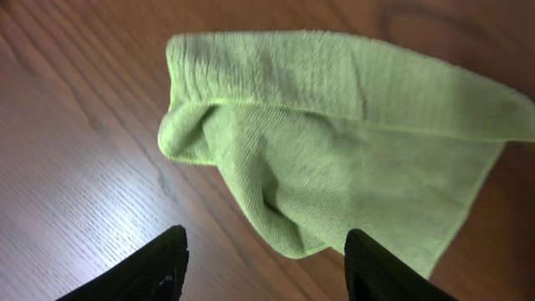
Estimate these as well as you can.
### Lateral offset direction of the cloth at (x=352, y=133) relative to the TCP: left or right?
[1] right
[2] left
[1]

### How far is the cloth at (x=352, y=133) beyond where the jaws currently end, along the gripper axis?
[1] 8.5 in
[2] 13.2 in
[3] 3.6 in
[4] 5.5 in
[4]

